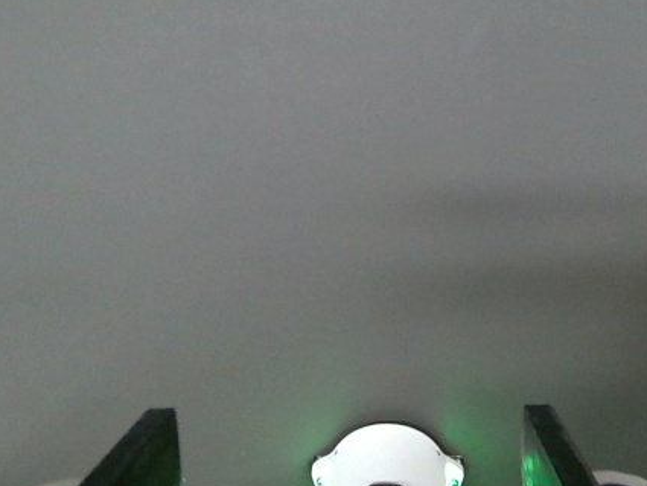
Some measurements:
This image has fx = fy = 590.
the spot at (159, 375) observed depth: 71.9 centimetres.
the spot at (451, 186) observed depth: 59.4 centimetres.
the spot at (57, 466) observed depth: 78.7 centimetres.
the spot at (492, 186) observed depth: 58.9 centimetres.
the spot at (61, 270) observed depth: 68.0 centimetres.
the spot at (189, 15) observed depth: 56.1 centimetres.
